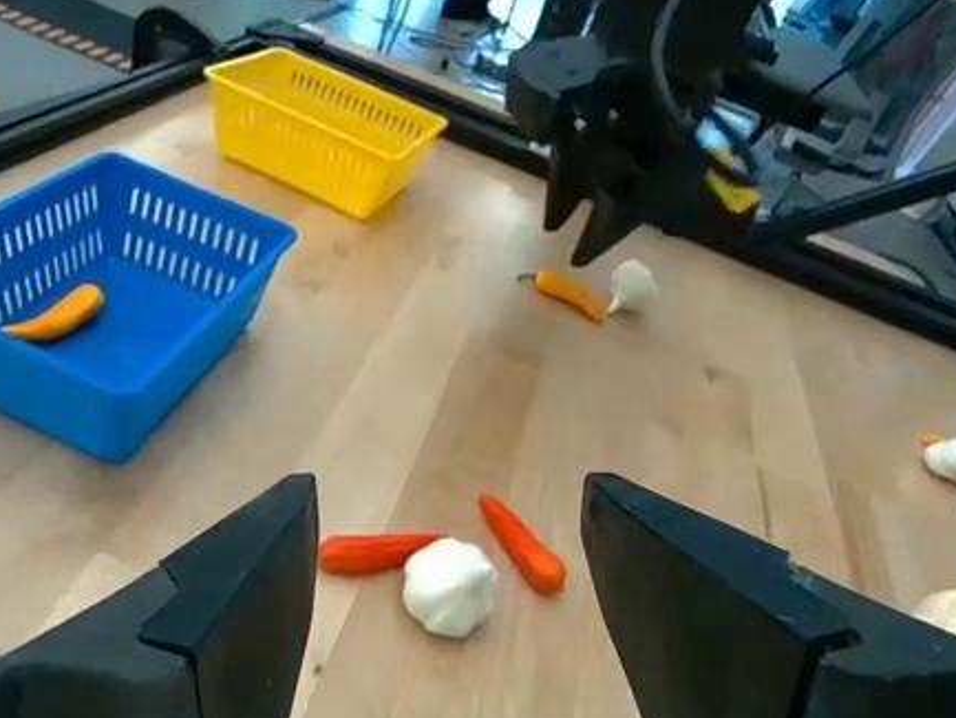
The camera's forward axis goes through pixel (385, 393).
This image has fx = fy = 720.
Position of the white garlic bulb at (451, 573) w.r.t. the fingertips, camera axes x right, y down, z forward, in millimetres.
(15, 49, 161)
